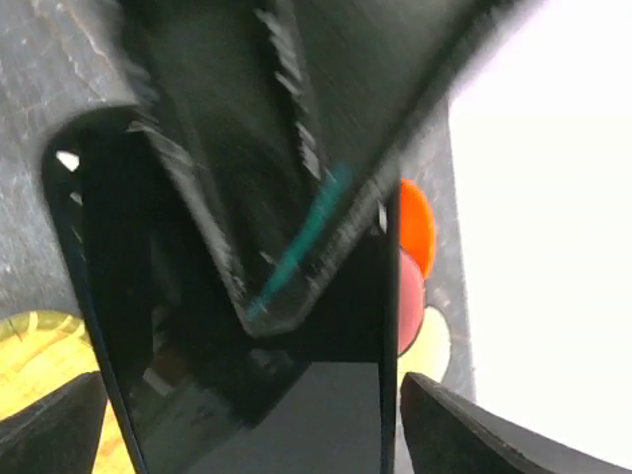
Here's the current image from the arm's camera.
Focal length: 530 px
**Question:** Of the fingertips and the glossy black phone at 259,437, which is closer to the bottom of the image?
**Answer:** the glossy black phone at 259,437

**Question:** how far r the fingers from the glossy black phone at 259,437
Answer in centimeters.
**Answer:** 1.5

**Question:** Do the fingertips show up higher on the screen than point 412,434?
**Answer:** yes

